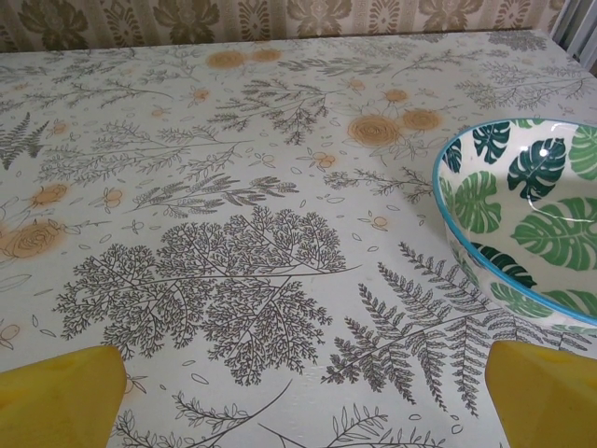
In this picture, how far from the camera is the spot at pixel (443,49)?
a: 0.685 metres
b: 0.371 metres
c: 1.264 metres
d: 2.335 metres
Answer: b
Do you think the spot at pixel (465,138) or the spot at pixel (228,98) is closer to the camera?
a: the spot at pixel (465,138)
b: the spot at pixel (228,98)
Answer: a
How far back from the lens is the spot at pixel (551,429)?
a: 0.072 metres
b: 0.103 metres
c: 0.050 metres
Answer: a
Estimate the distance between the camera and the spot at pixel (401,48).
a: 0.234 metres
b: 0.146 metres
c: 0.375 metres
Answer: c
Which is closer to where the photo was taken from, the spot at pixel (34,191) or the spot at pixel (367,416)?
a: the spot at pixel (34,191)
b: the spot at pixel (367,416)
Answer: b
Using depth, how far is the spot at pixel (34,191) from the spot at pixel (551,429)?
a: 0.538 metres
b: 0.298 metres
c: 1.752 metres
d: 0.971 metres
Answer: b
